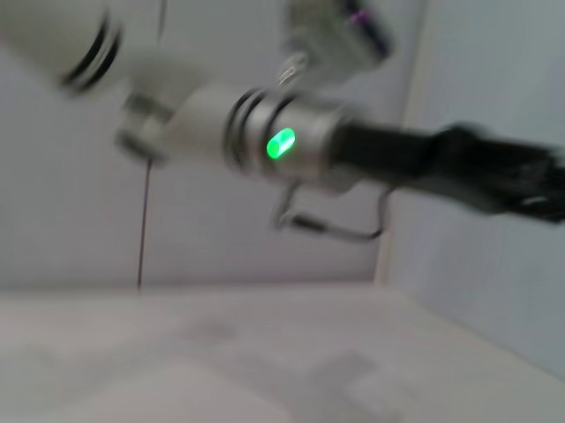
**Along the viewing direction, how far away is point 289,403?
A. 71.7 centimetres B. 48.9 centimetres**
B

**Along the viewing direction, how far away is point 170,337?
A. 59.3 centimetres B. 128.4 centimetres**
A

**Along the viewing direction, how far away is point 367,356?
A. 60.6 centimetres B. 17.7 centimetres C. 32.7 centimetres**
A

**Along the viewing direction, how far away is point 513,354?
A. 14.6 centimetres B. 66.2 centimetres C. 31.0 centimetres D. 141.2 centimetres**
B

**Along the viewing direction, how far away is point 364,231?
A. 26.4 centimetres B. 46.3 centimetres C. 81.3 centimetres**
C

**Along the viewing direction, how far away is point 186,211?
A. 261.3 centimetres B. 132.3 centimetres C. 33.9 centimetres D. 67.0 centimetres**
D

